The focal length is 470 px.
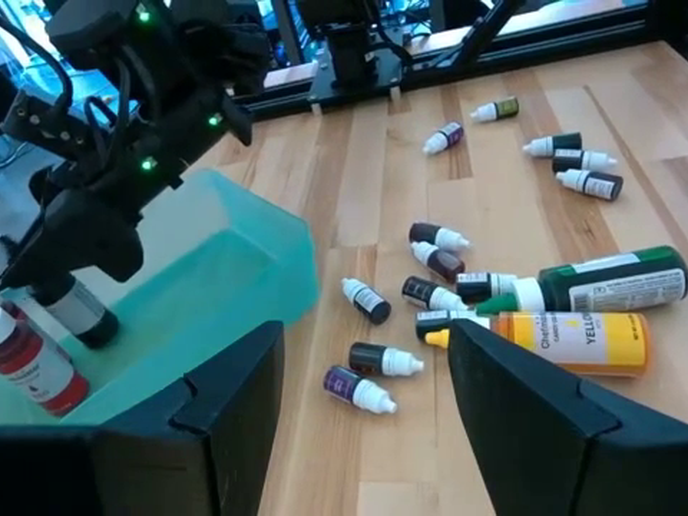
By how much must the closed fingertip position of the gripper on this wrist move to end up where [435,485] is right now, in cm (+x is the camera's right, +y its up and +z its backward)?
(4.3, -10.2, -14.0)

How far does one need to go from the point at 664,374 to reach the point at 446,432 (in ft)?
0.413

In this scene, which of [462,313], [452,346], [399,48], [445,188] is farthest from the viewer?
[399,48]

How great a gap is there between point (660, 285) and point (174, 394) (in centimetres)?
29.8

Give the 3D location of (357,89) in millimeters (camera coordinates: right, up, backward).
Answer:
(17, 218, -604)

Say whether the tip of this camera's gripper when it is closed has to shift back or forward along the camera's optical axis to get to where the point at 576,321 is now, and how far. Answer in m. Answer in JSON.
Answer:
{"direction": "forward", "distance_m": 0.153}

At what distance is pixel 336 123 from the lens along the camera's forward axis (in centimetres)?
59.2

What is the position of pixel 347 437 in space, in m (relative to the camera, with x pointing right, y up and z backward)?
(0.002, -0.109, -0.281)

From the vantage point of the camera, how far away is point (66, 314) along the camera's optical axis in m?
0.361

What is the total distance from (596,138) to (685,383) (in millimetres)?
259

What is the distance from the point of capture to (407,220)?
420 mm

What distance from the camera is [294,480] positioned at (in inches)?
10.61

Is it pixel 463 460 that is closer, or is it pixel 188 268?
pixel 463 460

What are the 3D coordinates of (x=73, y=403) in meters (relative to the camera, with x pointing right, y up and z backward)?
(-0.208, -0.112, -0.345)

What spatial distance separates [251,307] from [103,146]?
149mm

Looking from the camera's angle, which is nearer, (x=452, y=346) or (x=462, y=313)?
(x=452, y=346)

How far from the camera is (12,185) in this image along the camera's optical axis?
2.934m

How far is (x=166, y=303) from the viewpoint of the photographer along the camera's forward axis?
1.366ft

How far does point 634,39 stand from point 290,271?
1.659 feet

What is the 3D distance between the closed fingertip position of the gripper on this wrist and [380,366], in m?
0.194

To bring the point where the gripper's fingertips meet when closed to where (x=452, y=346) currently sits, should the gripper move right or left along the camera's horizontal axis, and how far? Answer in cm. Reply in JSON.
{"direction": "right", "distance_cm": 1.8}

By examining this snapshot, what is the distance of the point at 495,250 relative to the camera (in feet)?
1.204

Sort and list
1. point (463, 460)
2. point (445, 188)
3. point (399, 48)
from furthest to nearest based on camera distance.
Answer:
point (399, 48)
point (445, 188)
point (463, 460)

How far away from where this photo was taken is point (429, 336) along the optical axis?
0.302m

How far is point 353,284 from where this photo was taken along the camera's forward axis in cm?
35.3

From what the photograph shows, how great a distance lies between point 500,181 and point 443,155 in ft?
0.252
